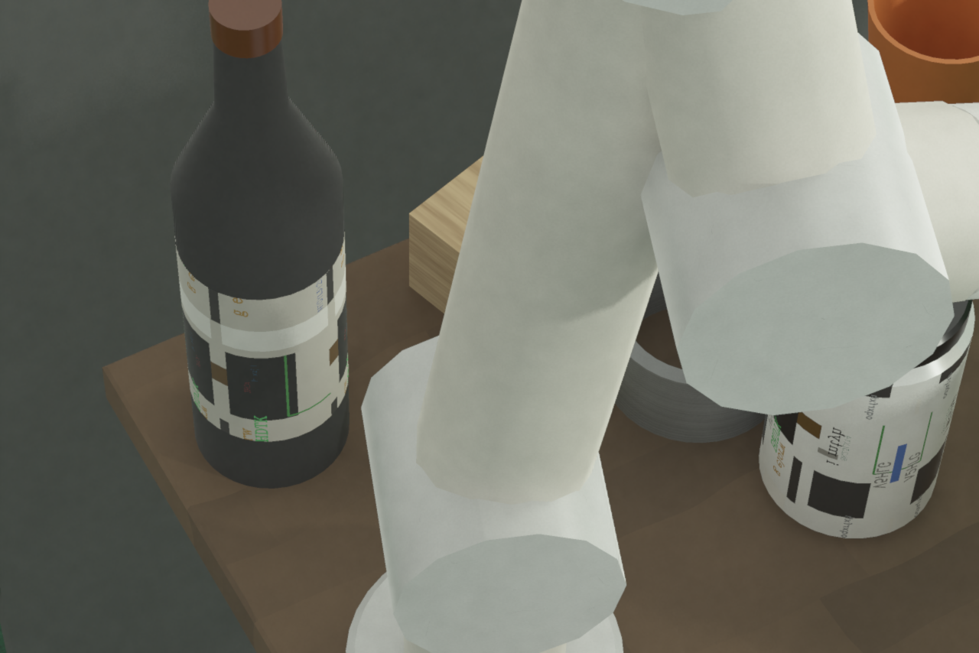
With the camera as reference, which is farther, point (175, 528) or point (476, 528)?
point (175, 528)

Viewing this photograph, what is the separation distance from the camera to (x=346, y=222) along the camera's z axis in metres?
1.96

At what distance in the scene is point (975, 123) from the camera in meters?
1.07

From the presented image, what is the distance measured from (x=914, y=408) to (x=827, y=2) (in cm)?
41.5

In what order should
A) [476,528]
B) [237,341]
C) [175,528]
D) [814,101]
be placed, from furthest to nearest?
[175,528]
[237,341]
[476,528]
[814,101]

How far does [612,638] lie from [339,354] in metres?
0.18

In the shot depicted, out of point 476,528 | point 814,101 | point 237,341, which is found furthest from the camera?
point 237,341

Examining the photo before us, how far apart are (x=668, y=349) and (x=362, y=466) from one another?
16.8 centimetres

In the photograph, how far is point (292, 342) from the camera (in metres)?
1.37

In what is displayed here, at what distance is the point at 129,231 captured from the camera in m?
1.85

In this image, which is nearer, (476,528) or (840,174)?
(840,174)

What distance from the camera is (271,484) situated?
4.769 feet

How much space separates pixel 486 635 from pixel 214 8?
0.924ft

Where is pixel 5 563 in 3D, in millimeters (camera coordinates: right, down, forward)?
(-328, 161, 2050)

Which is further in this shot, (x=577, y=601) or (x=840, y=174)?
(x=577, y=601)

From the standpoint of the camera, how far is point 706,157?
1005 millimetres

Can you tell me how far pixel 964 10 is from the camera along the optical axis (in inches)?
62.14

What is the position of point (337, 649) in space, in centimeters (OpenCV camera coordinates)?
(-7.1, 15.0, 140.3)

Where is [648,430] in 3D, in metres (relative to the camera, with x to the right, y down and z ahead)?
(0.078, 0.051, 1.481)

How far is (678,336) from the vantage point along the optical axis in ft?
3.34

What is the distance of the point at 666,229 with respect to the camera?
1.03 metres

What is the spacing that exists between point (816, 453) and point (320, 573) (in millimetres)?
241

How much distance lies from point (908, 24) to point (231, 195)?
45.4 centimetres
